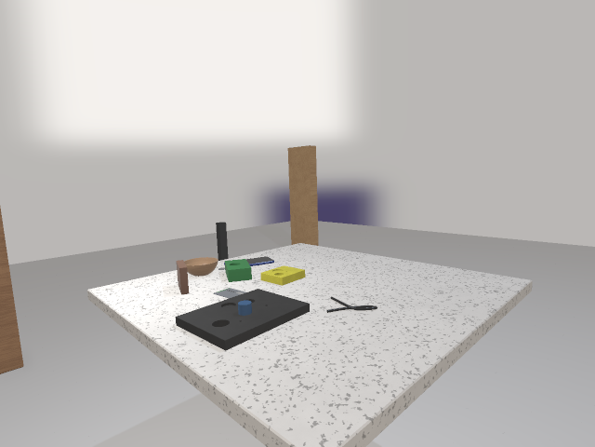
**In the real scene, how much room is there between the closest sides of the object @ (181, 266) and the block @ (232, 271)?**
Approximately 0.111 m.

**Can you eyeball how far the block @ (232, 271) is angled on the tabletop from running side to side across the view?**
Approximately 74 deg.

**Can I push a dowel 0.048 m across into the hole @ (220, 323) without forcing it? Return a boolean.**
False

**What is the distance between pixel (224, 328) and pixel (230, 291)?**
Approximately 0.260 m.

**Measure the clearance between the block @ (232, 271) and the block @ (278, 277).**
Approximately 0.027 m.

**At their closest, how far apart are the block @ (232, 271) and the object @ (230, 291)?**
Approximately 0.054 m.

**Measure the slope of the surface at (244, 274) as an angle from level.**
Approximately 90 deg.

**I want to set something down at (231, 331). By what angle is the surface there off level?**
Approximately 1 deg.

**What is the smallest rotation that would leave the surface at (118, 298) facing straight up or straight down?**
Approximately 0 deg.

